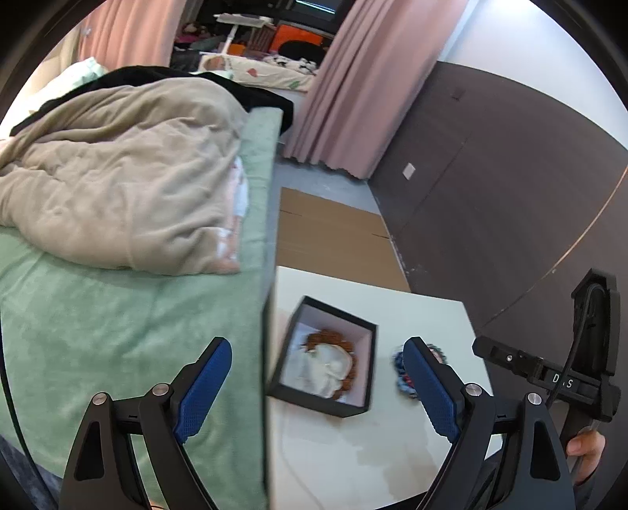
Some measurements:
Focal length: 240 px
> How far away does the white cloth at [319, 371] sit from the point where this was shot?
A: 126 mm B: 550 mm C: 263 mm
C
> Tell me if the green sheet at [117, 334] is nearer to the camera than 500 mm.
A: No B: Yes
B
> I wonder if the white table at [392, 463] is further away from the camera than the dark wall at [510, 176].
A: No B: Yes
A
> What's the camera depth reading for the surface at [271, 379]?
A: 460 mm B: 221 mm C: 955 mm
B
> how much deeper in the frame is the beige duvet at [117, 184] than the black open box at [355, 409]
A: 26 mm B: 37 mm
B
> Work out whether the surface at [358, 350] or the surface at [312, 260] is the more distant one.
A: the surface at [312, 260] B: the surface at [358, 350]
A
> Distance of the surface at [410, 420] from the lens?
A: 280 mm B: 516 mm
A
